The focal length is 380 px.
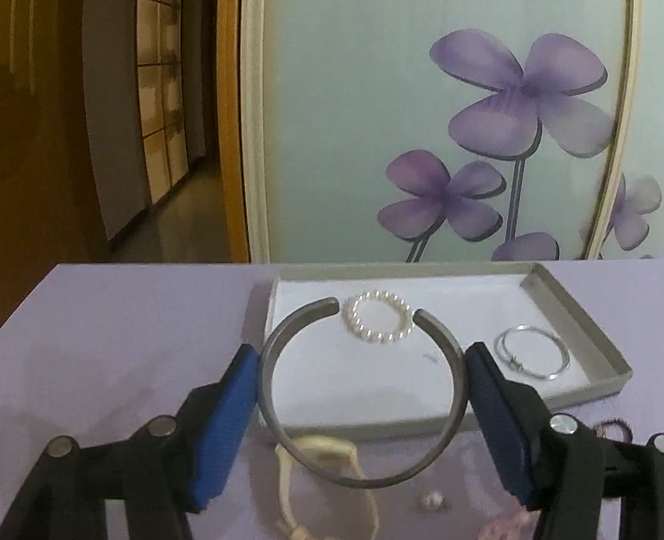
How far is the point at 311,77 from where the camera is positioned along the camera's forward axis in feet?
2.052

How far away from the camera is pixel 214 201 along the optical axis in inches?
109.32

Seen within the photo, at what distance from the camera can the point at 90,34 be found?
1.326m

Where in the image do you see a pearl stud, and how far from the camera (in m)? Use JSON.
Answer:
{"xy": [432, 501], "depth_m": 0.193}

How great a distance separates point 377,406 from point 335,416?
0.032 meters

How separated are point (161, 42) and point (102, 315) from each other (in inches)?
112.12

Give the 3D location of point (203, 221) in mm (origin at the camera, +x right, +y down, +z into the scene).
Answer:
(-877, -325, 2471)

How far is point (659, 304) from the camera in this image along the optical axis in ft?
1.159

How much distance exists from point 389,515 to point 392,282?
244mm

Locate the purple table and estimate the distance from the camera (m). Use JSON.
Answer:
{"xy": [131, 324], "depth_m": 0.339}

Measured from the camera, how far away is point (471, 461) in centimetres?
21.8

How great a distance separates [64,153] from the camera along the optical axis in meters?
1.254

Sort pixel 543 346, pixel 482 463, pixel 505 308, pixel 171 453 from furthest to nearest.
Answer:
pixel 505 308
pixel 543 346
pixel 482 463
pixel 171 453

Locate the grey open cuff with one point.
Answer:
(360, 475)

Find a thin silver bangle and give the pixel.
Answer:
(532, 362)

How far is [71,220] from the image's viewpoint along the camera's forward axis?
1357 mm

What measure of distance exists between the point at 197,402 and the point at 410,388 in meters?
0.223

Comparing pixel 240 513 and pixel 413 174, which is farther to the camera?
pixel 413 174

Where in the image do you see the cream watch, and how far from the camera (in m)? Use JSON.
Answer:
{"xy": [326, 503], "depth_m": 0.198}

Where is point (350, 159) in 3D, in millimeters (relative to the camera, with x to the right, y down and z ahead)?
(34, -212, 708)

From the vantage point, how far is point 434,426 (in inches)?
9.06

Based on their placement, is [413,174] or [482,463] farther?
[413,174]

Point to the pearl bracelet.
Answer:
(379, 319)
